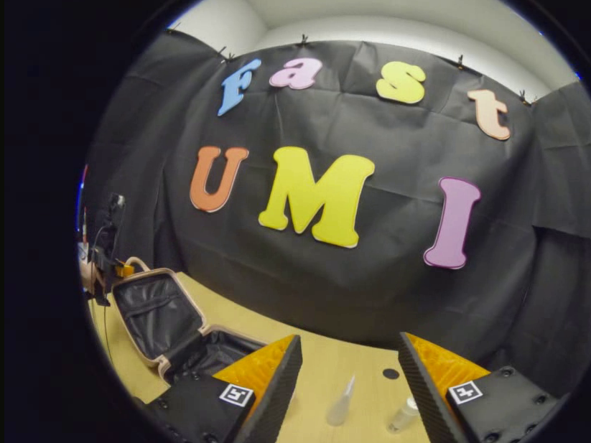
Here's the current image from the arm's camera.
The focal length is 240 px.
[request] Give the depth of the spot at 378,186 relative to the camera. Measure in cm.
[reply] Approx. 69.9 centimeters
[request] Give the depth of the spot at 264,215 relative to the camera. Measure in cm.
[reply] Approx. 80.4 centimeters
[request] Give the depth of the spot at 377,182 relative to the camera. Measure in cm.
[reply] Approx. 70.0 centimeters
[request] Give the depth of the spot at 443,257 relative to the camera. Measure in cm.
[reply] Approx. 61.7 centimeters
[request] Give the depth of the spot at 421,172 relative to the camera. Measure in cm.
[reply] Approx. 65.4 centimeters
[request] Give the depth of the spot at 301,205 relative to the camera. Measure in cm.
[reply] Approx. 77.7 centimeters
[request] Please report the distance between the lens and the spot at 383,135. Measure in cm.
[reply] Approx. 69.4 centimeters
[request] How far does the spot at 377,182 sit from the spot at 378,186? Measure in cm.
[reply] Approx. 1.4 centimeters
